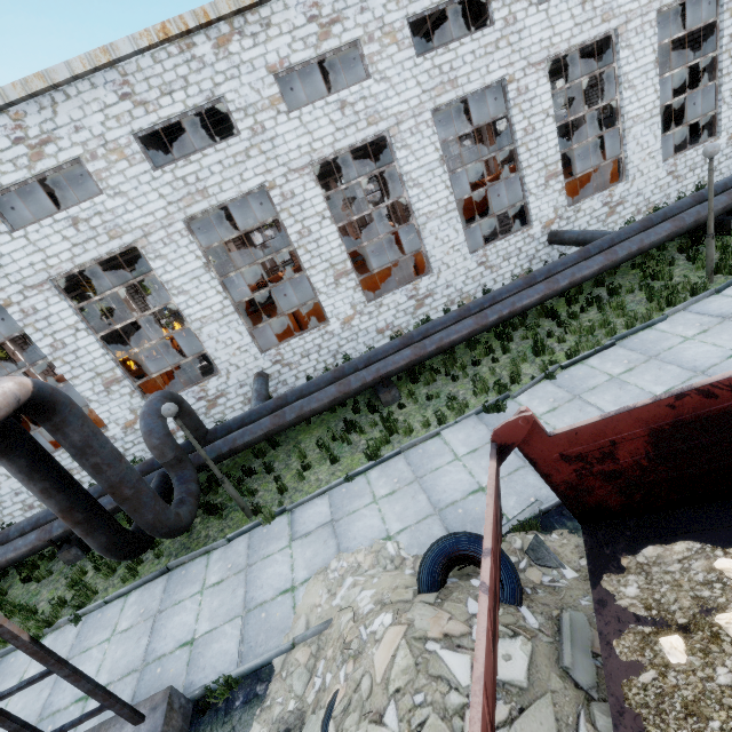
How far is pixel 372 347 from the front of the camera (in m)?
13.9

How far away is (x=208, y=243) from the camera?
69.1 metres

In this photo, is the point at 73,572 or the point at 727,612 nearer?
the point at 727,612

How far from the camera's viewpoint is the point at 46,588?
9680 mm

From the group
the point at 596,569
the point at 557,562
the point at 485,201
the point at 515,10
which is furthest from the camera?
the point at 485,201

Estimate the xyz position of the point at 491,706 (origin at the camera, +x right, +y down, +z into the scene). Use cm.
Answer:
(96, 261, 280)

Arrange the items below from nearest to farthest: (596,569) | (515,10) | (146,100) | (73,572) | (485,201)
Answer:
(596,569)
(73,572)
(146,100)
(515,10)
(485,201)

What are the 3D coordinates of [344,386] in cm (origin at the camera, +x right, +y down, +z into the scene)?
(-59, 56, 1028)

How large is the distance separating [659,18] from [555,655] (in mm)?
36133

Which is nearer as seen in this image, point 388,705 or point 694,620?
point 694,620

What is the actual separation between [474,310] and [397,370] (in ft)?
10.8

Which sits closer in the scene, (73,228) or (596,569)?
(596,569)

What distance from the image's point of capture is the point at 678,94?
2442cm

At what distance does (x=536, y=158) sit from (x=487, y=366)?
8.92 meters

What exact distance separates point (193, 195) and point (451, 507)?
11688mm

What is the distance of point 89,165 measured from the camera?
422 inches

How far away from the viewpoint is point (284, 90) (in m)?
19.9

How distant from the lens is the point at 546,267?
38.8 feet

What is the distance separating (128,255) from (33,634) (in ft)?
82.7

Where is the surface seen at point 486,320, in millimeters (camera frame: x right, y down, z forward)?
(3482, -1304, 10562)

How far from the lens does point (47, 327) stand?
1188 centimetres

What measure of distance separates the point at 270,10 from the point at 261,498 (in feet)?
44.6

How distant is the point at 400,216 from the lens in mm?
30422
